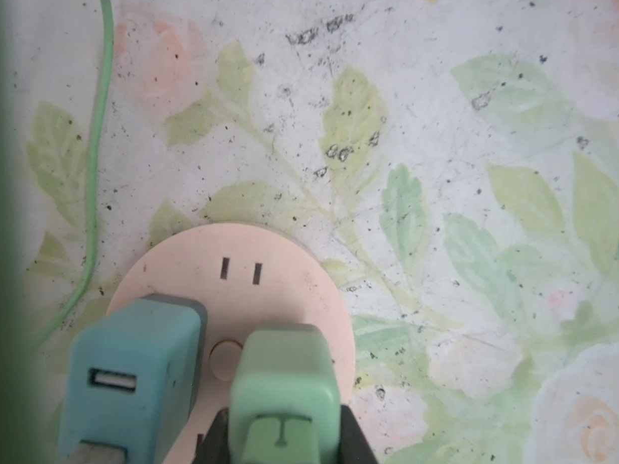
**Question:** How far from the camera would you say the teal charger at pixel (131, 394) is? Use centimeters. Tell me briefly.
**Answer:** The range from the camera to the teal charger at pixel (131, 394) is 8.4 cm.

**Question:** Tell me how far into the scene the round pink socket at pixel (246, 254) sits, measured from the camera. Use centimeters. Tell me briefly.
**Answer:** The round pink socket at pixel (246, 254) sits 12.9 cm from the camera.

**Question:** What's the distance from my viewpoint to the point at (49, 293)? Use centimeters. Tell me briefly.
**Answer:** In camera coordinates, the point at (49, 293) has a depth of 15.0 cm.

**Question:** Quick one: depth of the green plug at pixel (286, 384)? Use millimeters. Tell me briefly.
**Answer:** The z-distance from the camera to the green plug at pixel (286, 384) is 73 mm.

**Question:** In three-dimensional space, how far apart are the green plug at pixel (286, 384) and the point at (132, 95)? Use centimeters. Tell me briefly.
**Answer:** Going straight from the green plug at pixel (286, 384) to the point at (132, 95) covers 14.2 cm.

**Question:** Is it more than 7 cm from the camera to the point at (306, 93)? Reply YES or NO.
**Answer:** YES

